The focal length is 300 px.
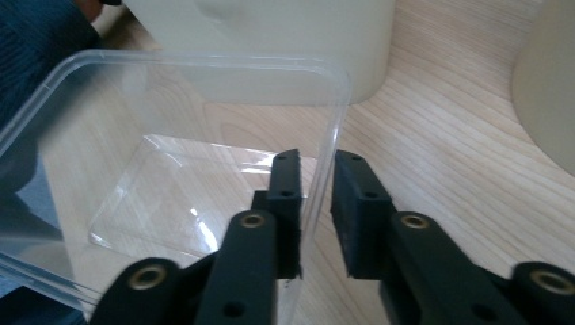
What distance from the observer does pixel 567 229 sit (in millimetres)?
129

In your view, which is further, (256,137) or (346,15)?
(256,137)

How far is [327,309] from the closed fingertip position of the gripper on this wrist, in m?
0.066

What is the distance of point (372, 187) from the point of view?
3.15 inches

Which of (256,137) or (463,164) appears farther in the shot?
(256,137)

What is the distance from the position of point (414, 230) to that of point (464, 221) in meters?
0.091

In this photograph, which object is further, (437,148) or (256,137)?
(256,137)

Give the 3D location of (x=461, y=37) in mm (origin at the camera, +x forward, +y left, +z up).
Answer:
(193, -115, 83)

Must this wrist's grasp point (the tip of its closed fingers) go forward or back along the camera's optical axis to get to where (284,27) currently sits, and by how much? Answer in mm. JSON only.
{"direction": "forward", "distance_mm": 27}

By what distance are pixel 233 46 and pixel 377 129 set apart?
0.308ft

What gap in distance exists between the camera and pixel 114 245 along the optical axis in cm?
18.4

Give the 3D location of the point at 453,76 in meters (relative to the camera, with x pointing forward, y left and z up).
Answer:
(0.180, -0.102, 0.053)

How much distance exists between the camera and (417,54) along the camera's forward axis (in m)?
0.195

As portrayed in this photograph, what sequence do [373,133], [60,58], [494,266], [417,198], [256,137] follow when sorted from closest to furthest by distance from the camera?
[494,266] → [417,198] → [373,133] → [256,137] → [60,58]

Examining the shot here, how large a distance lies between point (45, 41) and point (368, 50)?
231 mm

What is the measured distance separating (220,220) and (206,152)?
0.051 metres

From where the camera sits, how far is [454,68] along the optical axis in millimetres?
183

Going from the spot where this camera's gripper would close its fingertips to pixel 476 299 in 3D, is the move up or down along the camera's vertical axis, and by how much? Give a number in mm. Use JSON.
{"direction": "down", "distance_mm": 17}

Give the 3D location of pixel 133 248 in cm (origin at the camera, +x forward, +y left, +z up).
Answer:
(17.9, 9.4, -5.3)

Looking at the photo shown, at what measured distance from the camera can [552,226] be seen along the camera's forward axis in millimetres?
130

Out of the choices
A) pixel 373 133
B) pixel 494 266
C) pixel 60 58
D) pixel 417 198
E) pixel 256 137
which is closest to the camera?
pixel 494 266

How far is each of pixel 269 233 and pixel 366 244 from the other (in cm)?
2.8

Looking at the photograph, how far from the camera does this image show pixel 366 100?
187 millimetres

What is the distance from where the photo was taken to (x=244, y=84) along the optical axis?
18.2 centimetres

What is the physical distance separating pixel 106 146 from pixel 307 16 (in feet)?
0.584

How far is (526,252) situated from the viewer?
128mm

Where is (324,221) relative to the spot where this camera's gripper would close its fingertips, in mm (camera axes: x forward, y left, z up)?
(41, -11, -24)
